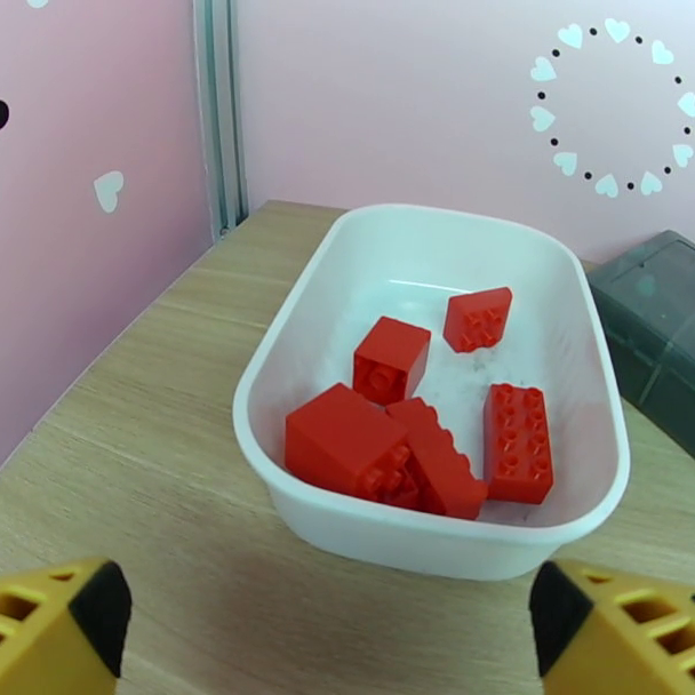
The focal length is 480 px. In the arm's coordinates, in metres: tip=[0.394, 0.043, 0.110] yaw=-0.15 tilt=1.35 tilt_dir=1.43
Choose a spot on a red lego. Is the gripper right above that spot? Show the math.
Red lego: pixel (517, 445)
Going straight down, the gripper lands at: (332, 682)
Offset right in the picture ≈ 0.092 m
Offset up in the picture ≈ 0.105 m
Picture right, in the arm's axes = (cos(yaw), sin(yaw)) = (cos(-0.15), sin(-0.15)) = (0.989, -0.149)
Picture up, in the arm's axes = (-sin(yaw), cos(yaw)) = (0.149, 0.989)
Move = offset right * picture right + offset up * picture up = 0.092 * (0.989, -0.149) + 0.105 * (0.149, 0.989) = (0.107, 0.090) m
Goal = tip + move = (0.394, 0.043) + (0.107, 0.090) = (0.501, 0.133) m
Distance to move = sqrt(0.107^2 + 0.090^2) = 0.140 m
Lined up (within 0.02 m)? 0.140 >= 0.02, so no
